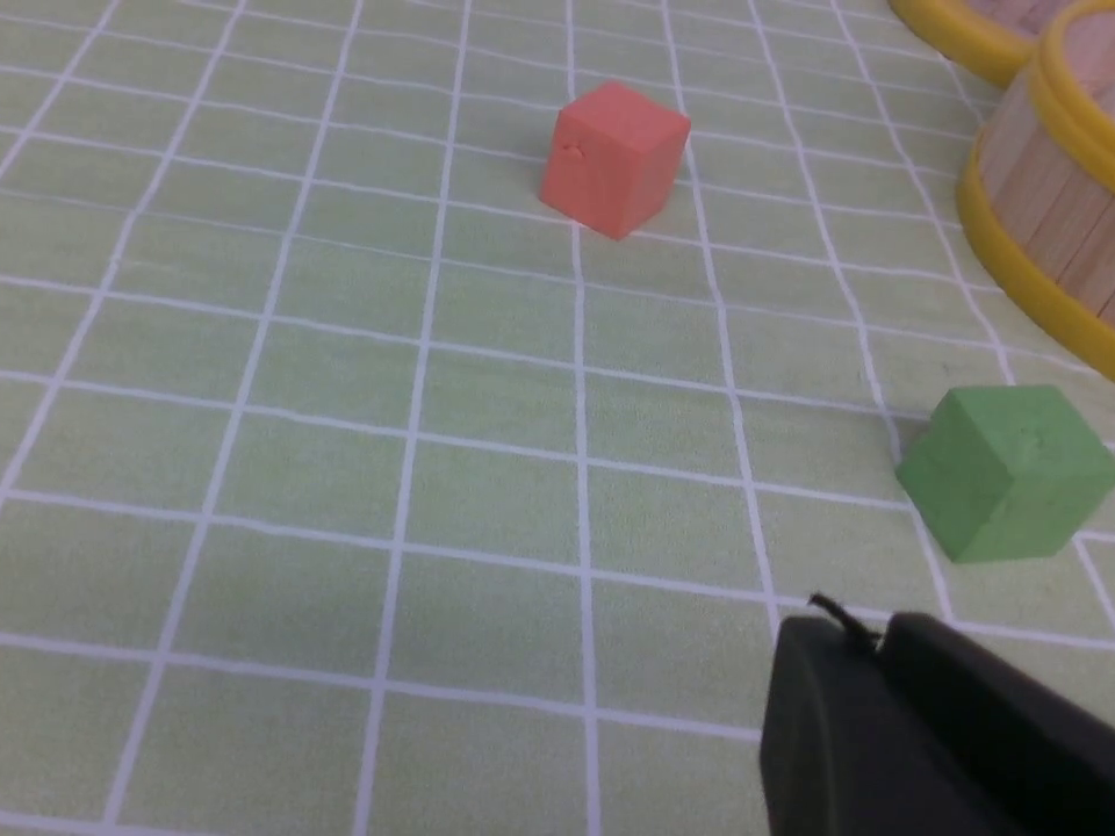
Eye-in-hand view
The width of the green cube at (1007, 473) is 4.9cm.
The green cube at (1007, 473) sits 26.7cm from the camera.
